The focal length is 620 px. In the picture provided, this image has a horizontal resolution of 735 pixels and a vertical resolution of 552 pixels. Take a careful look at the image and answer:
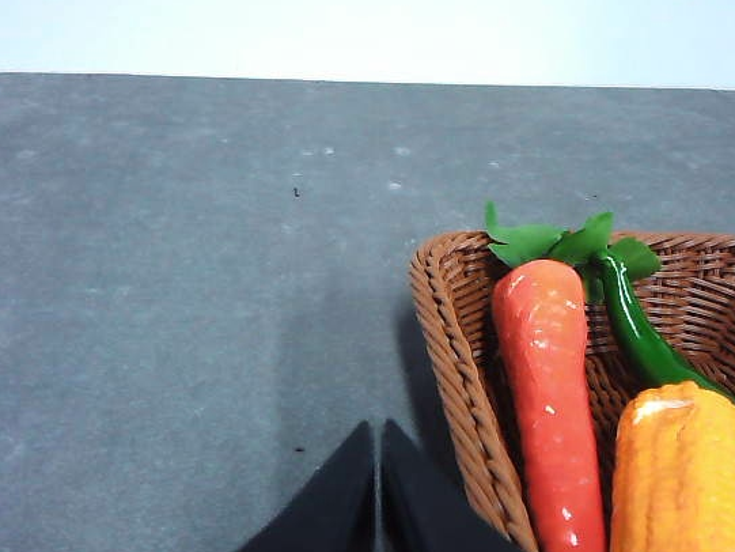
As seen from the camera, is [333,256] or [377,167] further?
[377,167]

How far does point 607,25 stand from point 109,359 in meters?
0.646

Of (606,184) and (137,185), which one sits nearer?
(137,185)

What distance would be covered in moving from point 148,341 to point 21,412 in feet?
0.215

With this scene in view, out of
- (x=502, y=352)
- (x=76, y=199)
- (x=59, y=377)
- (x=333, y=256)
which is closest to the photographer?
(x=502, y=352)

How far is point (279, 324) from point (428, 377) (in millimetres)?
89

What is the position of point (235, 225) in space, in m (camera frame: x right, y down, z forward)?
(-0.090, -0.035, 0.427)

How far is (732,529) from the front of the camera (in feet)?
0.584

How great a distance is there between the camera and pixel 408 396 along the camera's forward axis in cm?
29.8

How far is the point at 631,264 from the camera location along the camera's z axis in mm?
294

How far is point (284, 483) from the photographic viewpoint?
0.253m

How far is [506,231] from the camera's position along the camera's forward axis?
0.972ft

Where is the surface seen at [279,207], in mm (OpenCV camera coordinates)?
(-64, -50, 452)

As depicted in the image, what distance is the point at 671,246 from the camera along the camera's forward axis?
0.305 m

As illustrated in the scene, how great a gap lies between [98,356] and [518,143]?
0.425 m

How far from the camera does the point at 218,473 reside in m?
0.256

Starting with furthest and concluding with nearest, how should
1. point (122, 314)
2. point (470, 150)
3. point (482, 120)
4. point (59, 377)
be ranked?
point (482, 120) → point (470, 150) → point (122, 314) → point (59, 377)

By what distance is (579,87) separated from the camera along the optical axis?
748 millimetres

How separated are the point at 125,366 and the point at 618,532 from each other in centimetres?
23.1

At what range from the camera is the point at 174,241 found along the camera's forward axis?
0.405 meters

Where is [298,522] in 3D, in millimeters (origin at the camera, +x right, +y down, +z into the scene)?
(-10, 34, 86)

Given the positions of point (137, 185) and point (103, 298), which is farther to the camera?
point (137, 185)

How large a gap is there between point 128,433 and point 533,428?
0.172 meters
